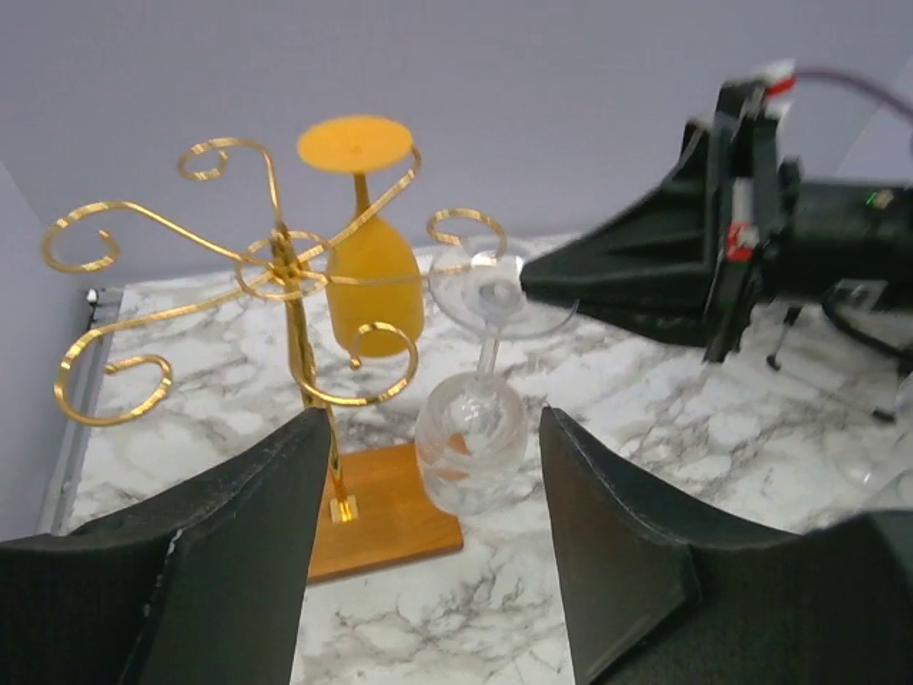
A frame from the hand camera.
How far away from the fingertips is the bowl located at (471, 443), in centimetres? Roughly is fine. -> 17 centimetres
